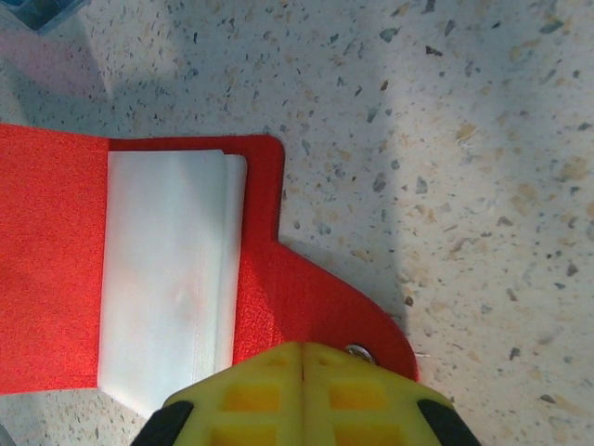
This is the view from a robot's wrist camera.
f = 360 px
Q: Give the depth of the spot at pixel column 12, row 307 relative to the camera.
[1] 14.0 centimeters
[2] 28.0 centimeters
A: [1] 14.0 centimeters
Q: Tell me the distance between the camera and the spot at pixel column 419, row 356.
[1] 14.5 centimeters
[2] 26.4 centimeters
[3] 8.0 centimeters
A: [3] 8.0 centimeters
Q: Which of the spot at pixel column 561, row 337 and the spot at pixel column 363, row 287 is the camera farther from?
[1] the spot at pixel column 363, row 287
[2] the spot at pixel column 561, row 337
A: [1] the spot at pixel column 363, row 287
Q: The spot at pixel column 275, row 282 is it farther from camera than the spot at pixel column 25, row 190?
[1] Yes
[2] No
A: [2] No
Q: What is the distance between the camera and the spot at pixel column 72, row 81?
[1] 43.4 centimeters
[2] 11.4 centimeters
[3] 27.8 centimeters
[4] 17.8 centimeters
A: [4] 17.8 centimeters
